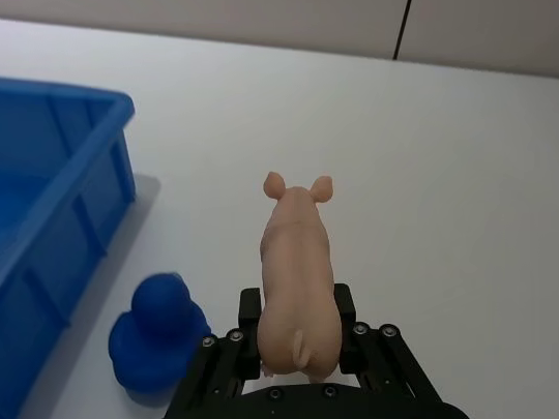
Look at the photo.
**Please tell me the depth of the spot at pixel x=482, y=371 as seen from the camera. Measure in inches. Use a full sentence.**
The depth at the spot at pixel x=482, y=371 is 8.3 in.

**From where the camera sits, does the blue doll at x=156, y=331 lie nearer than the little pink pig at x=296, y=259? (yes/no)**
no

**Tell me the distance from the viewpoint to the tabletop at x=472, y=154. Measure in inches. Tell me briefly.**
The tabletop at x=472, y=154 sits 13.6 in from the camera.

**Which one is more distant from the lens: the spot at pixel x=302, y=358 or the spot at pixel x=186, y=76? Use a full sentence.**
Ranking the spot at pixel x=302, y=358 and the spot at pixel x=186, y=76 by depth, the farther comes out as the spot at pixel x=186, y=76.

**I need the actual distance from the blue doll at x=156, y=331 to the tabletop at x=472, y=154, not the on-screen one. Measure in inches. Use a full sentence.**
The estimated distance from the tabletop at x=472, y=154 to the blue doll at x=156, y=331 is 11.5 in.

**In this picture, how far from the camera is the spot at pixel x=105, y=265? Measure in inches. Use a full sentence.**
Along the camera's viewing axis, the spot at pixel x=105, y=265 is 9.6 in out.

